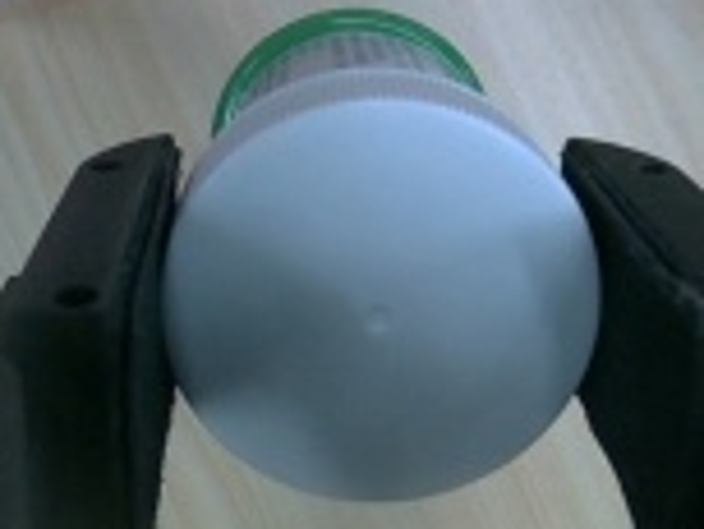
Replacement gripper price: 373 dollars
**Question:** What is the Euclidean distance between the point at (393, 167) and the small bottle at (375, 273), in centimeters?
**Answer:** Approximately 0.9 cm

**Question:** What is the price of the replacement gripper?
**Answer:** 373 dollars

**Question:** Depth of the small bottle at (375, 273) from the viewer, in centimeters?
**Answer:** Approximately 8.1 cm

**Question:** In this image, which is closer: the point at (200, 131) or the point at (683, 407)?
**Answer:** The point at (683, 407)

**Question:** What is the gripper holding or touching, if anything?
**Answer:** A round container with a white lid

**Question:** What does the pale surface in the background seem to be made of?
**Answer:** Wood or wood-look material

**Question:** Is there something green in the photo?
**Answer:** Yes

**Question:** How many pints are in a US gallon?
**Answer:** 8 pints

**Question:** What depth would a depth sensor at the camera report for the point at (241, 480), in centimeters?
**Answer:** Approximately 28.2 cm

